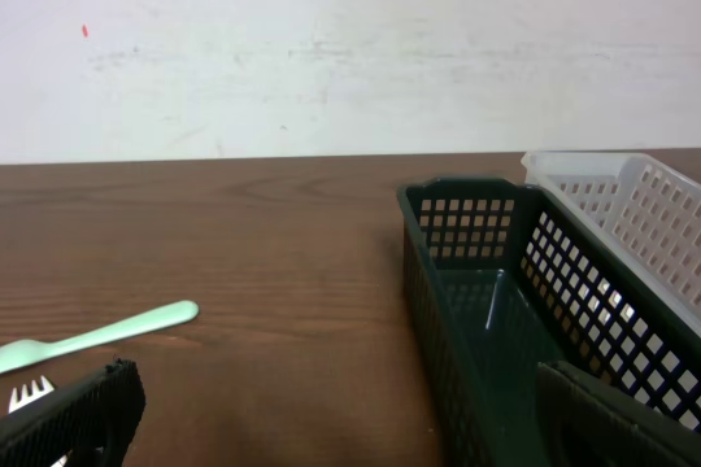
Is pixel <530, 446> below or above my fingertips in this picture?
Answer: below
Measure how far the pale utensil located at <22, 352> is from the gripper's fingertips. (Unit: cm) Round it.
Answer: 30 cm
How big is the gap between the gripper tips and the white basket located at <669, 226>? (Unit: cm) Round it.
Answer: 39 cm
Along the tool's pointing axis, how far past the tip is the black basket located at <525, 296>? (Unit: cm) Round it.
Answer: 23 cm
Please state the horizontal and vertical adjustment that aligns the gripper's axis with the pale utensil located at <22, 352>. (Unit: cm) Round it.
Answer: left: 22 cm, down: 13 cm
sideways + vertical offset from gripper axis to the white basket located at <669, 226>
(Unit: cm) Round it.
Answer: right: 29 cm, down: 8 cm
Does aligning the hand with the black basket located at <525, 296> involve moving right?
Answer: yes
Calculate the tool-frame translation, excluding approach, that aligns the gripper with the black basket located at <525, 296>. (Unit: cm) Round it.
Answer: right: 16 cm, down: 13 cm
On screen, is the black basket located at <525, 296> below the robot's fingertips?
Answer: no
